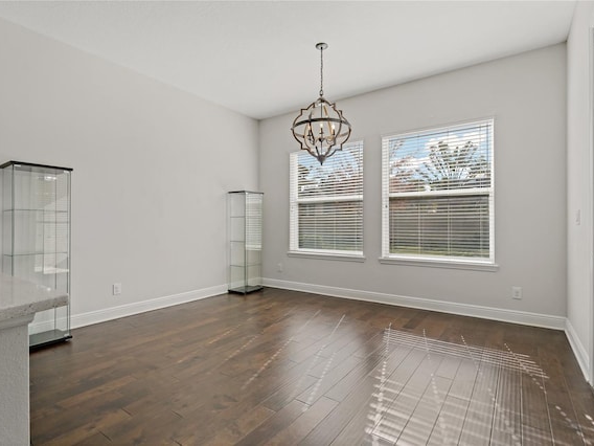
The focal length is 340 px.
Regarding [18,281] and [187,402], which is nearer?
[18,281]

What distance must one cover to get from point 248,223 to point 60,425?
3720mm

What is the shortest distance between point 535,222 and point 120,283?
4609 millimetres

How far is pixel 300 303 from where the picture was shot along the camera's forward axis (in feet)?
14.9

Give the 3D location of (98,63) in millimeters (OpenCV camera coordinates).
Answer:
(-2162, -1742, 3751)

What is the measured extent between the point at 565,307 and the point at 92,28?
5298mm

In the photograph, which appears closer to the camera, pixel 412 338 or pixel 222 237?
pixel 412 338

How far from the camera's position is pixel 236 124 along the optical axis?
549 cm

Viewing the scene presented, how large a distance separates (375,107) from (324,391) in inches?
146

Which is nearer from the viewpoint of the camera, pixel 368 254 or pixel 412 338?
pixel 412 338

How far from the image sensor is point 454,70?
398 cm

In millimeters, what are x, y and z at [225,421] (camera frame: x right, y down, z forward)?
(-393, 1091, 1874)

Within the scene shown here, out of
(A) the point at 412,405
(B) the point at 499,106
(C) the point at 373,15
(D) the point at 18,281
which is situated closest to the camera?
(D) the point at 18,281

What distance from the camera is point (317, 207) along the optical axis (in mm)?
5294

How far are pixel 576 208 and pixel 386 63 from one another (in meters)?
2.40

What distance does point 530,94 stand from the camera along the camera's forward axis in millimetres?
3511

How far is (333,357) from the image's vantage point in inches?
107

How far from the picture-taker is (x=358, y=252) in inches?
189

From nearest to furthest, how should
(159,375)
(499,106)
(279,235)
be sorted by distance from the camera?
(159,375) → (499,106) → (279,235)

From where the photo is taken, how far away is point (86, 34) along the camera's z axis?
10.8 ft

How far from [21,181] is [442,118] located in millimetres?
4464

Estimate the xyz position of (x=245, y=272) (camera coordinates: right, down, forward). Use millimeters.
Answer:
(-816, 786, 5378)

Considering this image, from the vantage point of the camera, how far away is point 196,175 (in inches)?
190
